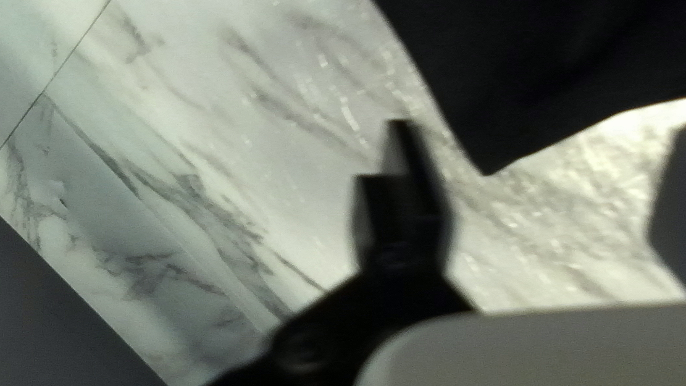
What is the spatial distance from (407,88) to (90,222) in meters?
0.250

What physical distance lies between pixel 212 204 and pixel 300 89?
100mm

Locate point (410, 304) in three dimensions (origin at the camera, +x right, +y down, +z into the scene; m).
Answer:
(0.010, 0.016, 0.101)

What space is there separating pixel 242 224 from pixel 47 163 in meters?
0.141

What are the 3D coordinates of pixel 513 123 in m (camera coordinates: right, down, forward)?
(0.053, -0.022, 0.219)

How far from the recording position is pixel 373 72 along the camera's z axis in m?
0.239

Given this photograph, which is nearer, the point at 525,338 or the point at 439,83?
the point at 525,338

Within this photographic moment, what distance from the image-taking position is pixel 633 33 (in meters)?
0.181

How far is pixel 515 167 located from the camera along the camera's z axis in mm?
239

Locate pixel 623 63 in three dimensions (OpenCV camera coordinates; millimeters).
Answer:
(74, -35, 186)

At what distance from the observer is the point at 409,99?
0.240 m

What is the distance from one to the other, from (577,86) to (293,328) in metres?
0.133

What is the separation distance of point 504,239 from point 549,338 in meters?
0.188

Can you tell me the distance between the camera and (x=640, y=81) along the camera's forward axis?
0.187 metres

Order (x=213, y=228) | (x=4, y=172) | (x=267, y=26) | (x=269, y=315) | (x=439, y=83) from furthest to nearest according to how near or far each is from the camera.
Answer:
(x=4, y=172), (x=269, y=315), (x=213, y=228), (x=267, y=26), (x=439, y=83)

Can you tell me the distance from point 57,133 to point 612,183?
0.281 m

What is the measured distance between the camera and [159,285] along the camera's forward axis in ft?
1.354

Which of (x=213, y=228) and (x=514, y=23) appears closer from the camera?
(x=514, y=23)

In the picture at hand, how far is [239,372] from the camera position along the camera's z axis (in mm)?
99

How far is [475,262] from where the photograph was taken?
27.7 cm

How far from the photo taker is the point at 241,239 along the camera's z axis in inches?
13.41

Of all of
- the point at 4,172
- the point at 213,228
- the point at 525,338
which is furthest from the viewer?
the point at 4,172
